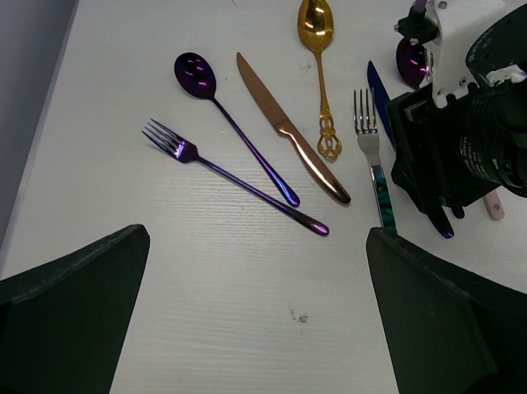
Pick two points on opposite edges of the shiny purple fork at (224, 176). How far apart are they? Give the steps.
Actual size ≈ 21.2 cm
Edges: (145, 127), (317, 234)
Size in the image = √((317 − 145)² + (234 − 127)²) = 203 px
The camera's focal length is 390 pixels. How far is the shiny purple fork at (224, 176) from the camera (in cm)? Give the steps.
Depth = focal length × actual size ÷ size in the image = 390 × 21.2 ÷ 203 = 40.7 cm
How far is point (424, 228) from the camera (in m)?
0.375
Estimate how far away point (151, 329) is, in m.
0.347
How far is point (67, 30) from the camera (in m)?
0.475
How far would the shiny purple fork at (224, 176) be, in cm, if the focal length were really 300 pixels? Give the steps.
Depth = focal length × actual size ÷ size in the image = 300 × 21.2 ÷ 203 = 31.3 cm
